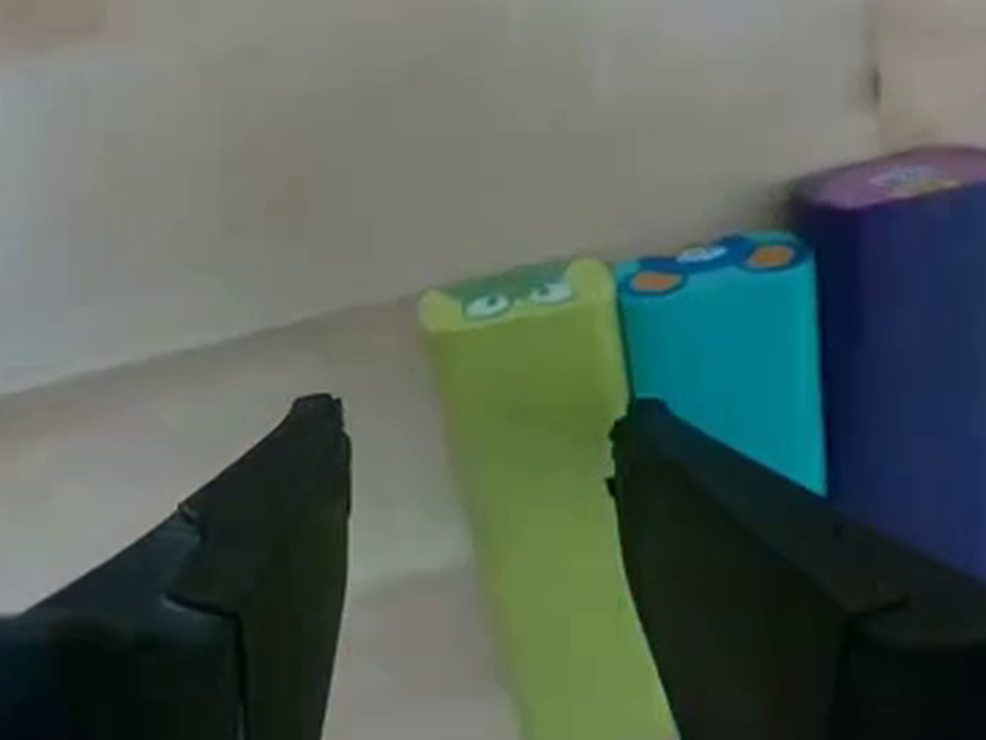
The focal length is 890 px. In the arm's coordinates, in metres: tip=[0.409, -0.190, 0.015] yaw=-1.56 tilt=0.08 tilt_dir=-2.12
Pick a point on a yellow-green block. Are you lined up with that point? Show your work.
Yellow-green block: at (539, 495)
Going straight down, the gripper lands at: (481, 420)
Offset right in the picture ≈ 0.008 m
Offset up in the picture ≈ -0.011 m
Picture right, in the arm's axes = (cos(yaw), sin(yaw)) = (cos(-1.56), sin(-1.56)) = (0.011, -1.000)
Picture up, in the arm's axes = (-sin(yaw), cos(yaw)) = (1.000, 0.011)
Move = offset right * picture right + offset up * picture up = 0.008 * (0.011, -1.000) + (-0.011) * (1.000, 0.011) = (-0.011, -0.008) m
New position = tip + move = (0.409, -0.190) + (-0.011, -0.008) = (0.398, -0.198) m
Length of the move = sqrt((-0.011)^2 + (-0.008)^2) = 0.014 m
Lined up (within 0.02 m)? 0.014 < 0.02, so yes
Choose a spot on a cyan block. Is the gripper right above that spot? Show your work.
Cyan block: at (725, 353)
Going straight down, the gripper lands at: (481, 420)
Offset right in the picture ≈ 0.031 m
Offset up in the picture ≈ 0.009 m
Picture right, in the arm's axes = (cos(yaw), sin(yaw)) = (cos(-1.56), sin(-1.56)) = (0.011, -1.000)
Picture up, in the arm's axes = (-sin(yaw), cos(yaw)) = (1.000, 0.011)
Move = offset right * picture right + offset up * picture up = 0.031 * (0.011, -1.000) + 0.009 * (1.000, 0.011) = (0.009, -0.031) m
New position = tip + move = (0.409, -0.190) + (0.009, -0.031) = (0.418, -0.221) m
Length of the move = sqrt(0.009^2 + (-0.031)^2) = 0.032 m
Lined up (within 0.02 m)? 0.032 >= 0.02, so no
